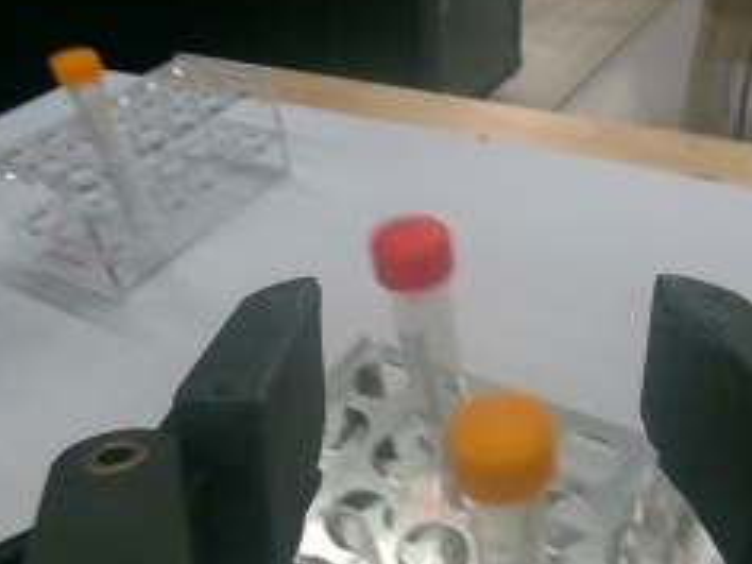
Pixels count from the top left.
If the robot collected items in top-down order as shown in the photo, which of the orange-capped tube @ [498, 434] or the red cap @ [409, 240] would be collected later?
=> The orange-capped tube
Hit the orange-capped tube sideways toward the farthest side edge of the frame. Which way is that, left or right?
=> Left
The orange-capped tube would end up on which side, left or right, if the picture were turned through 360°?
=> Right
